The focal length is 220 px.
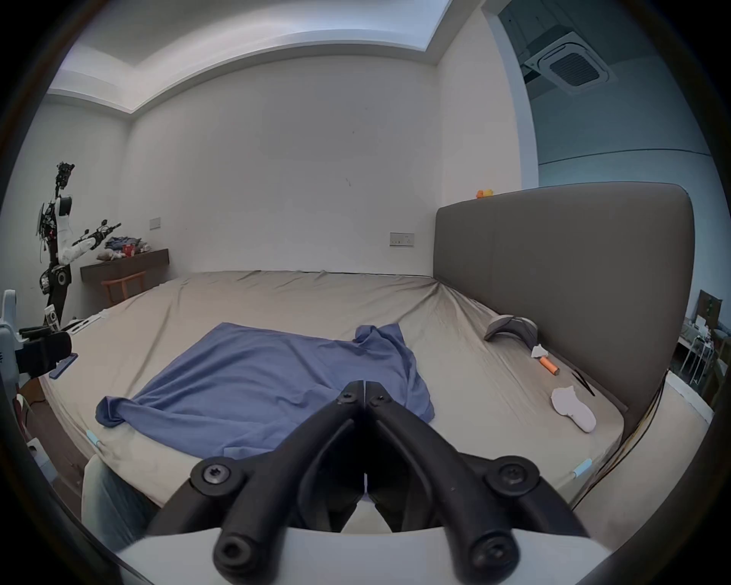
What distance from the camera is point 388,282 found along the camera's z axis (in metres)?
1.26

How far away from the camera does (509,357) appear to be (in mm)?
497

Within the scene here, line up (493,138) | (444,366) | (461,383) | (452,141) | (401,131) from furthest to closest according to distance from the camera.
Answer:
(401,131)
(452,141)
(493,138)
(444,366)
(461,383)

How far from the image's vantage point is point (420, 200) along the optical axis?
4.704 ft

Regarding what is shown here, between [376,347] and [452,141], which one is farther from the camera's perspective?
[452,141]

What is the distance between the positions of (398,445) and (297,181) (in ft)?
5.24

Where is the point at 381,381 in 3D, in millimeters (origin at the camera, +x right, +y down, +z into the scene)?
(33, 181, 416)

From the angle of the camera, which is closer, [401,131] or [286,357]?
[286,357]

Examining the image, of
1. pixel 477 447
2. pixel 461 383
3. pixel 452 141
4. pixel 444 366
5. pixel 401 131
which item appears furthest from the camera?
pixel 401 131

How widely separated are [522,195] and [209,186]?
195.6 cm

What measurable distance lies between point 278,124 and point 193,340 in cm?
154.6

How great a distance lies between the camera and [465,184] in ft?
3.58

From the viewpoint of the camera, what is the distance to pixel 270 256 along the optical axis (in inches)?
57.76

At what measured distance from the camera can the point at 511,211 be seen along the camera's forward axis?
651 millimetres

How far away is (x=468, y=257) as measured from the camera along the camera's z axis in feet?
3.31

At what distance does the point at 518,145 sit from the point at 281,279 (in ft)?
4.69

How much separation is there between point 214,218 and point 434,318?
1670 millimetres

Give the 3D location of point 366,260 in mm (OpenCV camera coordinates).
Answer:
(6, -229, 1529)

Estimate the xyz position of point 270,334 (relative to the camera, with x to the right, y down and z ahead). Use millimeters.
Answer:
(-283, 124, 593)

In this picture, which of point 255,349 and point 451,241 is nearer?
point 255,349

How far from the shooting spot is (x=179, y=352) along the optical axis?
0.44 metres

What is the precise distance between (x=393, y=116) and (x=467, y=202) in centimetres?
92.1

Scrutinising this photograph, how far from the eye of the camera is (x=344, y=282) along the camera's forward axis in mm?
1231
